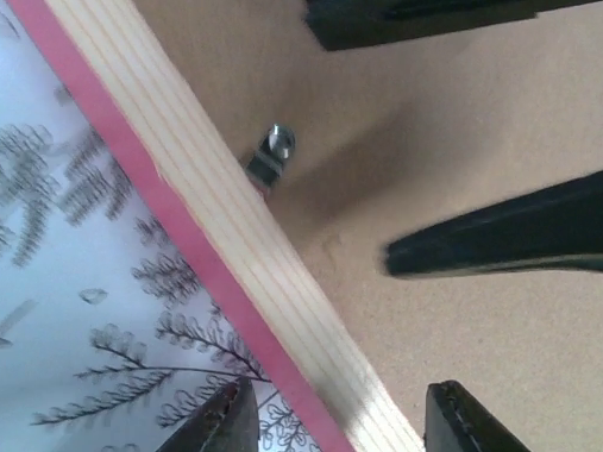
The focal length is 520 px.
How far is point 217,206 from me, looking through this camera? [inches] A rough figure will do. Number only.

4

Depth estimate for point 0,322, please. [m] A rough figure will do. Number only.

0.10

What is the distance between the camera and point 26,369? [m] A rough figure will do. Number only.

0.10

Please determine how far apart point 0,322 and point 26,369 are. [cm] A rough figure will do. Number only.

1

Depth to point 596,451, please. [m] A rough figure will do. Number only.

0.17

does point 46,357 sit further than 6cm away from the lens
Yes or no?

yes

